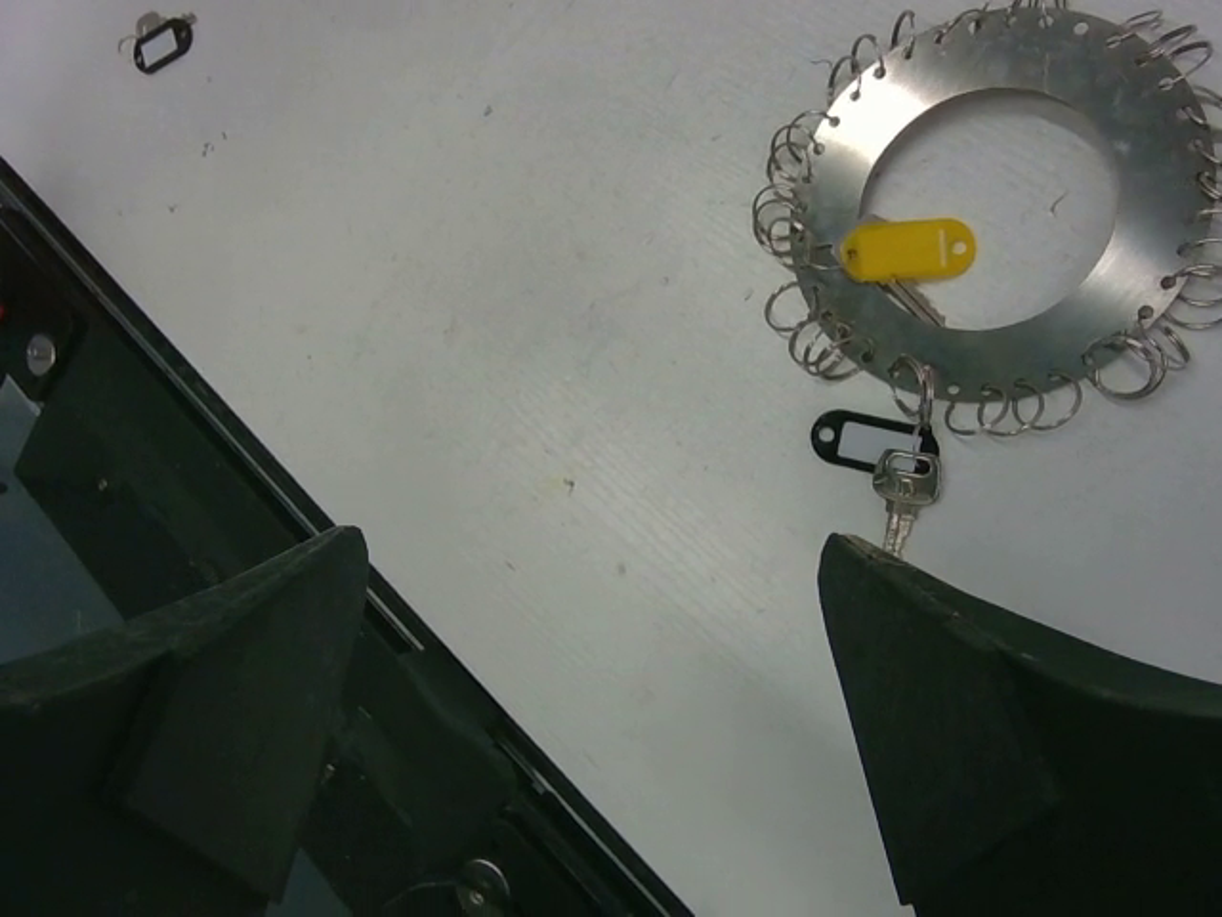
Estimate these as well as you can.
> What's the biggest dimension of the yellow key at (907, 249)?
a) 5 centimeters b) 24 centimeters c) 11 centimeters
a)
> Does the yellow key at (907, 249) surpass 4 centimeters in width?
a) Yes b) No
b)
> Compute the depth of the black key at (871, 436) in camera coordinates.
a) 56 centimeters b) 29 centimeters
b)
